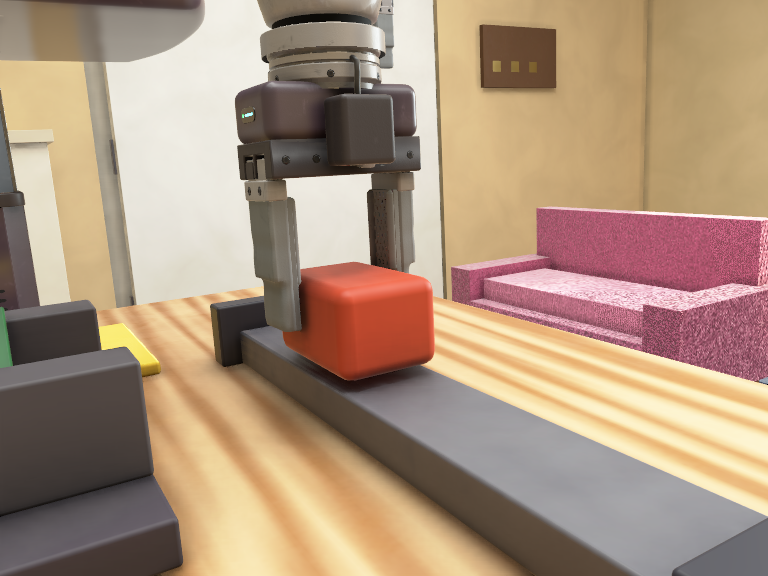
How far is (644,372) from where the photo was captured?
0.425 meters

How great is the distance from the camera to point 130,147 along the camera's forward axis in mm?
2657

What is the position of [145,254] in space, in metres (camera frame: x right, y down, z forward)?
(-0.991, -0.139, 2.745)

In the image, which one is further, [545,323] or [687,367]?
[545,323]

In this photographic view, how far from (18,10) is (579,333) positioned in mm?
1764

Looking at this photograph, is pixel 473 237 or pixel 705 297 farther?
pixel 473 237

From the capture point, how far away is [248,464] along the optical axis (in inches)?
12.81

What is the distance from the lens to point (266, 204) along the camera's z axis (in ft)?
1.159

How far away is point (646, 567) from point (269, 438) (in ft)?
0.702

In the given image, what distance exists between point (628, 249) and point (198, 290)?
1.769 m

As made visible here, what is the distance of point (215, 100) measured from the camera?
110.26 inches

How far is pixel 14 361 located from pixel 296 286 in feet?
0.516

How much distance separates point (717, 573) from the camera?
6.11 inches

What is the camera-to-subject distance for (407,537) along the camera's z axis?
0.256 metres

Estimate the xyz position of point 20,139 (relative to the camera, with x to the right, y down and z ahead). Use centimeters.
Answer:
(-117.6, -48.0, 213.6)

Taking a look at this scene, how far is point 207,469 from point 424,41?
127.73 inches

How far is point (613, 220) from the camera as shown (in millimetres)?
2430

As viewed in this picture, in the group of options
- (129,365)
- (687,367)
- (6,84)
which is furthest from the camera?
(6,84)

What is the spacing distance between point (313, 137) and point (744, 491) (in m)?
0.262

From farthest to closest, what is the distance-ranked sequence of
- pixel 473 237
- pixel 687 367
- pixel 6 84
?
pixel 473 237, pixel 6 84, pixel 687 367

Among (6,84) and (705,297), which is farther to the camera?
(6,84)

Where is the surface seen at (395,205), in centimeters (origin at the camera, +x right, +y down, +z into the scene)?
(0.7, -4.9, 39.6)

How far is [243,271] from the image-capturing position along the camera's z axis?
2.970m
